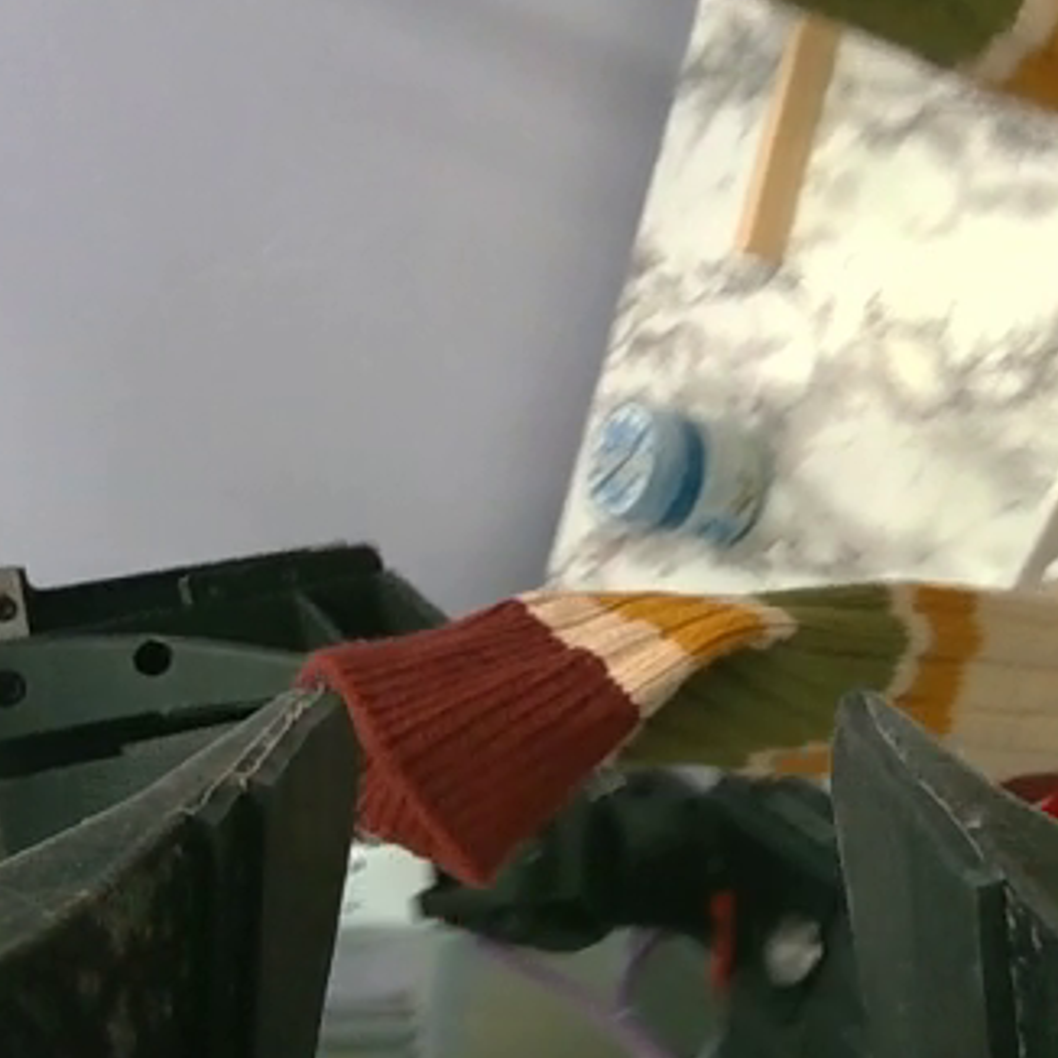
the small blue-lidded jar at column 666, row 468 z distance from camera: 62.4 cm
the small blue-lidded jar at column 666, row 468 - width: 5.8 cm
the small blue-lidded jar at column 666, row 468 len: 9.2 cm
